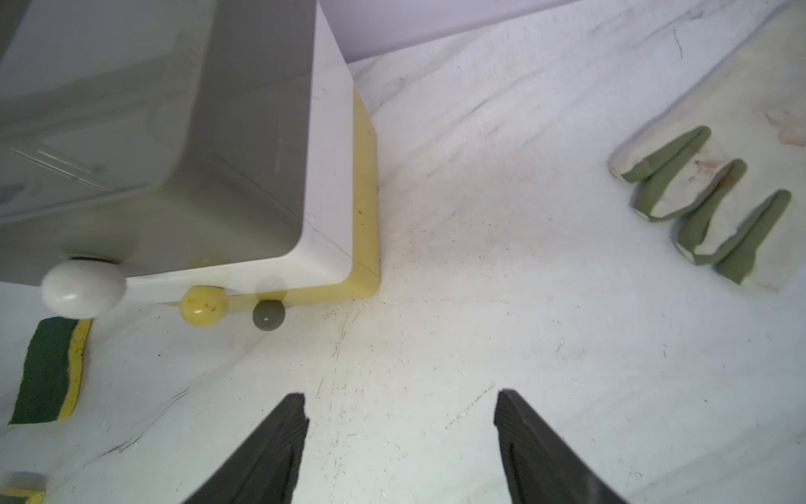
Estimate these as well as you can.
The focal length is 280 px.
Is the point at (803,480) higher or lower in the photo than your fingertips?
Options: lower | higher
lower
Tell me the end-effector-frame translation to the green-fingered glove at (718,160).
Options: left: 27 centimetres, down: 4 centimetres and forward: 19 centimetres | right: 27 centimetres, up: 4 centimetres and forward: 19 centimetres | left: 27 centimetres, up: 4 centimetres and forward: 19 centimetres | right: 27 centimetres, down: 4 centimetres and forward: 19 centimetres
right: 27 centimetres, up: 4 centimetres and forward: 19 centimetres
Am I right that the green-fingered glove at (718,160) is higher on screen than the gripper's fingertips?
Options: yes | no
yes
